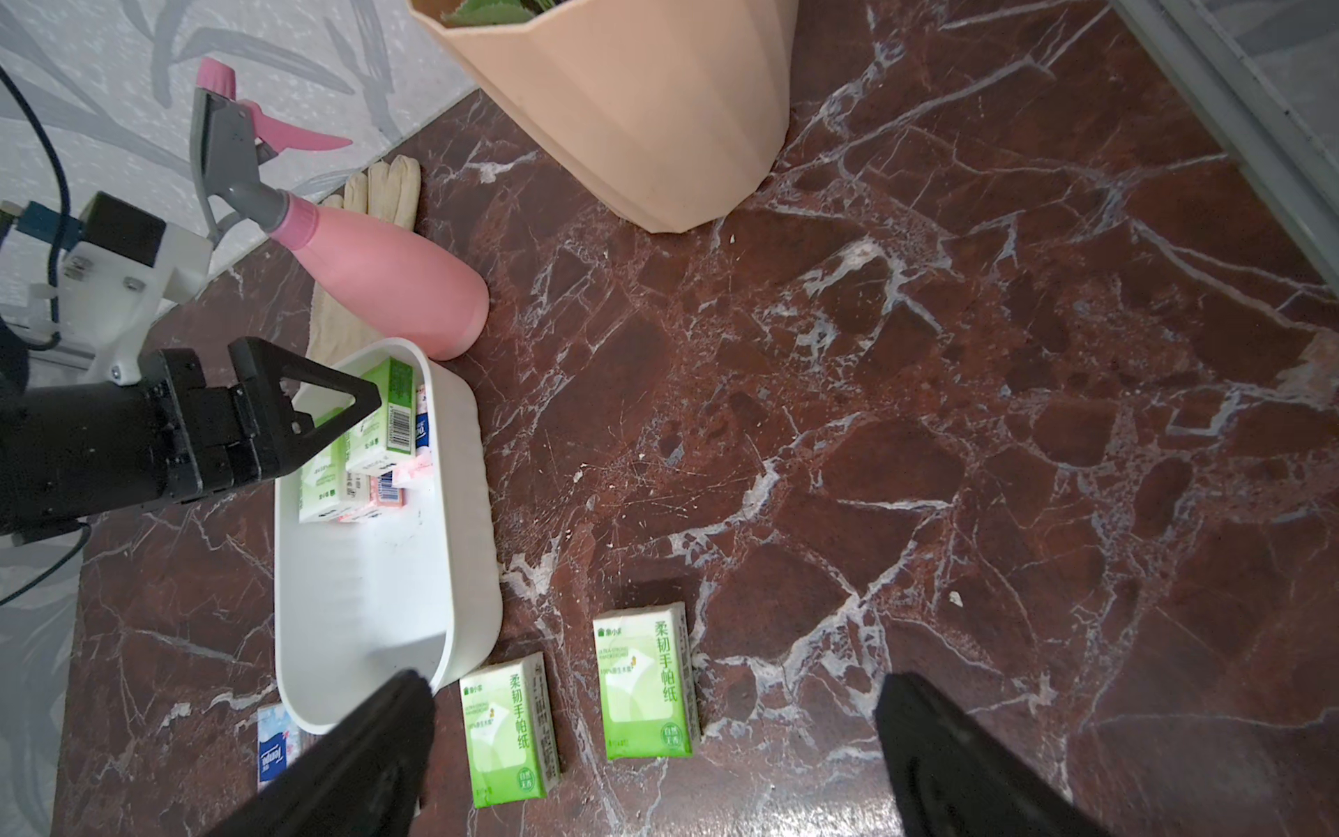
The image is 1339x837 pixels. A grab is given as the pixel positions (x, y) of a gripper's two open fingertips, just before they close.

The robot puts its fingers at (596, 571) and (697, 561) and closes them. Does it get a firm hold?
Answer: No

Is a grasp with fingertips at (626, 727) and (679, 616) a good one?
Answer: No

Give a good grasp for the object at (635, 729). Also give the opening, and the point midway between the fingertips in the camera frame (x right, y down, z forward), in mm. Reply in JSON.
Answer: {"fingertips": [[590, 663], [717, 638]], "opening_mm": 89, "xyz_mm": [-2, 136, 299]}

